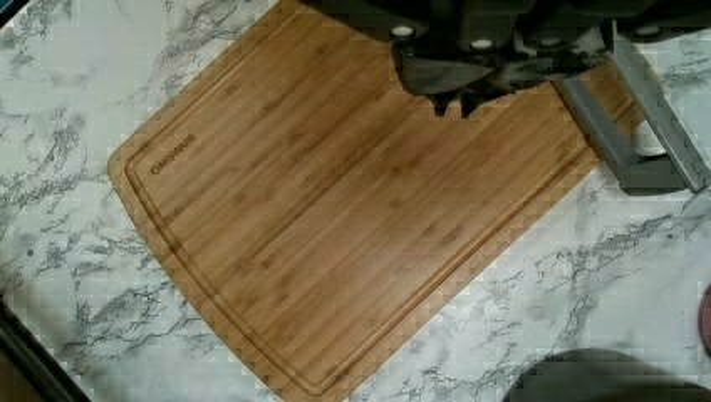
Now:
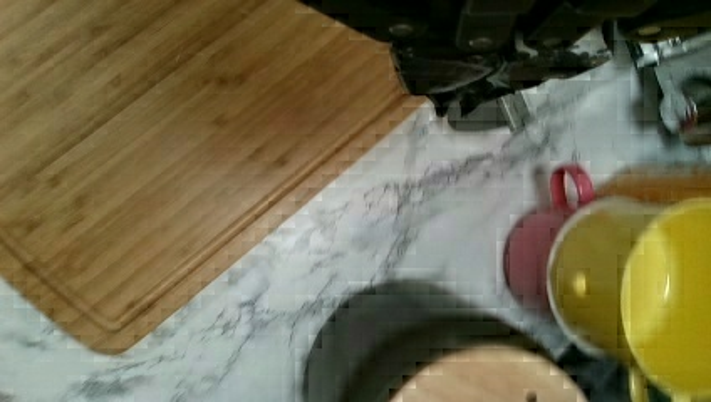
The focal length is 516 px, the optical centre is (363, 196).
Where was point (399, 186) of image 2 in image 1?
[572, 253]
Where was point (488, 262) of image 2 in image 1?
[680, 329]
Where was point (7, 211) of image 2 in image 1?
[231, 291]
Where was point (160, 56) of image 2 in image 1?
[344, 153]
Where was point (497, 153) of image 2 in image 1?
[677, 214]
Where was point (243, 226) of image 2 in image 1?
[422, 298]
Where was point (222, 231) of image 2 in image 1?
[403, 303]
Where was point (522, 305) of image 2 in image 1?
out of view
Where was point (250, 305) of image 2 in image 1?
[433, 373]
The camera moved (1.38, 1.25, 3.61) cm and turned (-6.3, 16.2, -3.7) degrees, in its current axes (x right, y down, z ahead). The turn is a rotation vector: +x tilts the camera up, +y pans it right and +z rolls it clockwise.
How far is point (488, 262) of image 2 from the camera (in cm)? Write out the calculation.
Same point in image 1: (680, 329)
Lens distortion: small
Without the rotation = (680, 329) rotated by (6.3, -16.2, 3.7) degrees = (494, 271)
Disparity in y = 271 - 262 = 9 px, too small to triangulate
Depth by eye ≈ 44.0 cm
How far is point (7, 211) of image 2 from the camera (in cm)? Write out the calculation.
Same point in image 1: (231, 291)
Lens distortion: small
Without the rotation = (231, 291) rotated by (6.3, -16.2, 3.7) degrees = (57, 226)
Disparity in x = 57 - 7 = 50 px
Pixels from centre = 57 - 363 = -306 px
Depth = (focal length * move right - pixels from centre * move ahead) / disparity = (516 * 1.38 - (-306) * 3.61) / 50 = (712.08 - (-1104.66)) / 50 = 1816.74 / 50 = 36.3 cm
